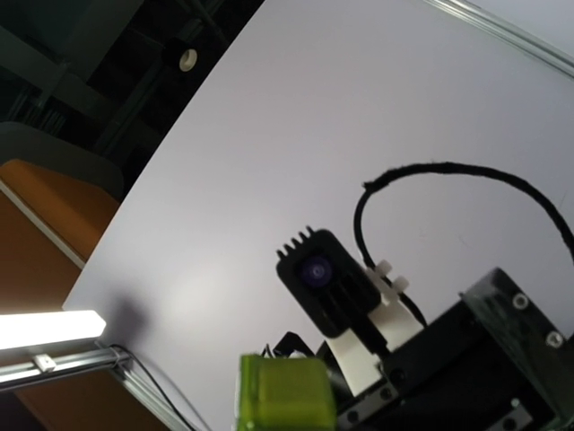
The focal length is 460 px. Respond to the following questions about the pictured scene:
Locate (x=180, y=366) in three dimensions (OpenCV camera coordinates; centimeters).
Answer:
(-20.7, 30.6, 89.2)

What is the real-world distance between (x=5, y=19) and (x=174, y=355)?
94.30 inches

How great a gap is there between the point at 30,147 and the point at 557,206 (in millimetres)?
2050

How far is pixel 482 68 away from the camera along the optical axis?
0.848 meters

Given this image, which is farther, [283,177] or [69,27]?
[69,27]

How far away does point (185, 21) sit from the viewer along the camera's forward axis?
2.728m

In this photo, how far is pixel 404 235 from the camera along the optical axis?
83.3 cm

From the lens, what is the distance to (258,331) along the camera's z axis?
86.4 cm

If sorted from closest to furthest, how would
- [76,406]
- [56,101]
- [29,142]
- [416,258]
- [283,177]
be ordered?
[416,258] < [283,177] < [76,406] < [29,142] < [56,101]

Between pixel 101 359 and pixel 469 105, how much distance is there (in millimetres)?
873

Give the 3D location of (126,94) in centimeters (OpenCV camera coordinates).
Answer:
(-97.9, -76.1, 274.4)

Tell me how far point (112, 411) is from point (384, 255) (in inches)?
47.78

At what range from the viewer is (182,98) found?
2775mm

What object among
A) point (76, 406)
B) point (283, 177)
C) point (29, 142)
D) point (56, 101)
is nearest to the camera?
point (283, 177)

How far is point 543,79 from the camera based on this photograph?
81.6 centimetres

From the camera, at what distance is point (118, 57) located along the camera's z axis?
278.9 centimetres

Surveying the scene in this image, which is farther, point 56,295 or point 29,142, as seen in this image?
point 29,142

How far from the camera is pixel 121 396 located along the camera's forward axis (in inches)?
59.22

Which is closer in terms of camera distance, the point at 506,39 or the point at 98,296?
the point at 506,39

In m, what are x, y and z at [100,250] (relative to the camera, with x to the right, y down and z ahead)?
(-0.403, 0.078, 0.975)

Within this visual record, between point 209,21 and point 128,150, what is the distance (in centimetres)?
95.9

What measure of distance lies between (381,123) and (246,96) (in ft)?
0.947

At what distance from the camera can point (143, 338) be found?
0.919m
